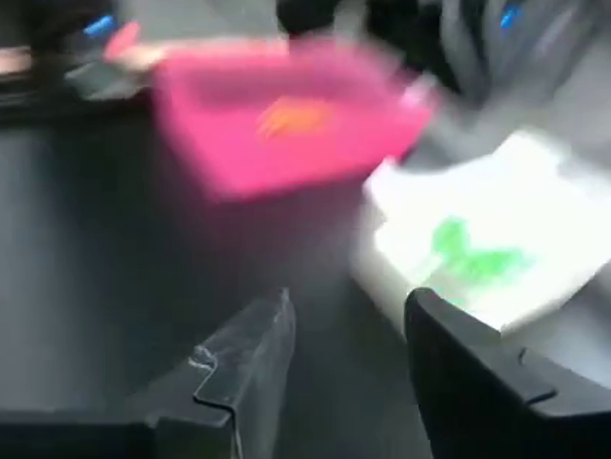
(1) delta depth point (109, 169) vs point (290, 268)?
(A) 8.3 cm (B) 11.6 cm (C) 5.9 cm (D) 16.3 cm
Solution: C
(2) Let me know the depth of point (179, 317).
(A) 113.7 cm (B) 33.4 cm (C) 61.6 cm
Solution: B
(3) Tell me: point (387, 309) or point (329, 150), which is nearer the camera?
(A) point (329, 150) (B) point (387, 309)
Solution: B
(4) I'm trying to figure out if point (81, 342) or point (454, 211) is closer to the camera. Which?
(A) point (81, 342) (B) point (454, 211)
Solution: A
